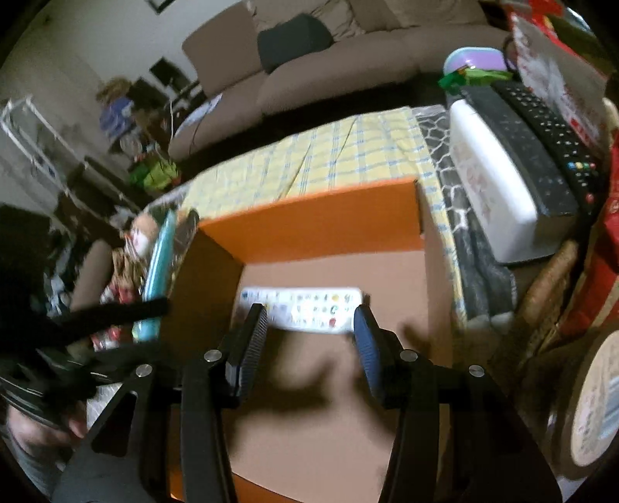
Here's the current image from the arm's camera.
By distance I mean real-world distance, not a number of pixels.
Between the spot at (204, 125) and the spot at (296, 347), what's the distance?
roughly 107.9 cm
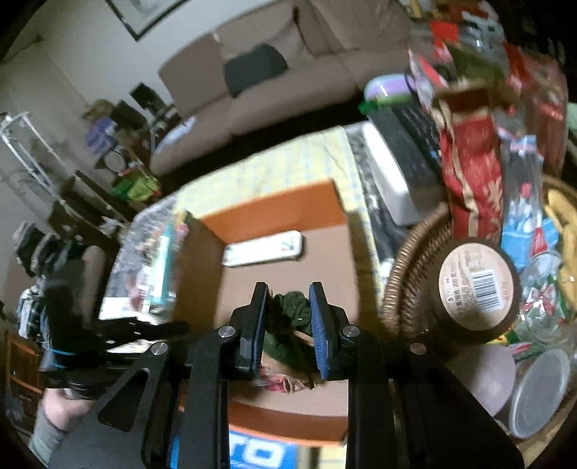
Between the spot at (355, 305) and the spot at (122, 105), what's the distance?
roughly 219.8 cm
